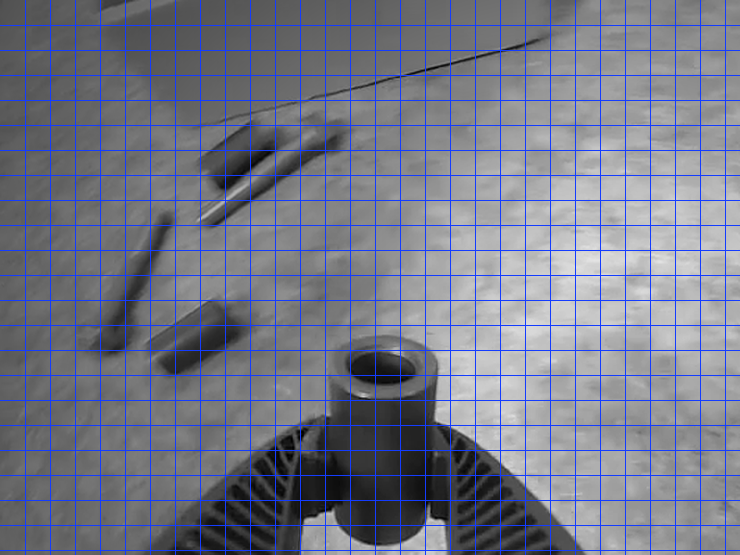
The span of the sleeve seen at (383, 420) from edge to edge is 1.9 centimeters.
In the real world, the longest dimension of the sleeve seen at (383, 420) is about 4.0 centimeters.
